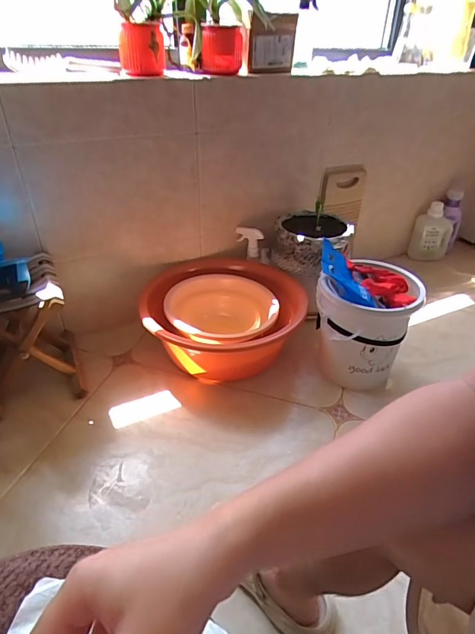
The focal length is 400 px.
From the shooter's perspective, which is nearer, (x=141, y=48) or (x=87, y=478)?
(x=87, y=478)

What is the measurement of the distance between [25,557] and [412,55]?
1646 millimetres

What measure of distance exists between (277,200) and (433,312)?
645 mm

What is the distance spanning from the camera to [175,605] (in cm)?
21.5

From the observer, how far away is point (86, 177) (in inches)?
40.47

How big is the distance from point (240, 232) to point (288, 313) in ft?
1.099

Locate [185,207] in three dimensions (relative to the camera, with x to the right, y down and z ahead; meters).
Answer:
(-0.153, -0.320, 1.189)

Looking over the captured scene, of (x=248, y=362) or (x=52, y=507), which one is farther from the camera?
(x=248, y=362)

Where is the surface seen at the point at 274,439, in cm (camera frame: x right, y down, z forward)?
(8.7, 28.6, 94.5)

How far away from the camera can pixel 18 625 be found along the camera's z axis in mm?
319

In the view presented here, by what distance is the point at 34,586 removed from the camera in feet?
1.122

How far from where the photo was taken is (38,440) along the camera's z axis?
0.923m

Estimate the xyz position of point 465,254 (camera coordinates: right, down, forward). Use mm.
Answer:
(972, -268, 1725)

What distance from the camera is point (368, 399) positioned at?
104.8 cm

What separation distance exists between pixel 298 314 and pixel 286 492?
857 millimetres

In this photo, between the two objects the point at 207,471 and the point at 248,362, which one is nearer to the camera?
the point at 207,471

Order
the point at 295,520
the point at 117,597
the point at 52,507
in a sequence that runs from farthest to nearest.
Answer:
the point at 52,507
the point at 295,520
the point at 117,597

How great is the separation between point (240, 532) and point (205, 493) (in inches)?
25.35

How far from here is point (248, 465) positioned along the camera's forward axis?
88.8cm

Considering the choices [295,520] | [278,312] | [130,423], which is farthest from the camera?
[278,312]

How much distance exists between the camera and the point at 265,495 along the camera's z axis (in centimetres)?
25.5

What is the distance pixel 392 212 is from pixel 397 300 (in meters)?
0.743

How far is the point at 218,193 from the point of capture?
1.236m
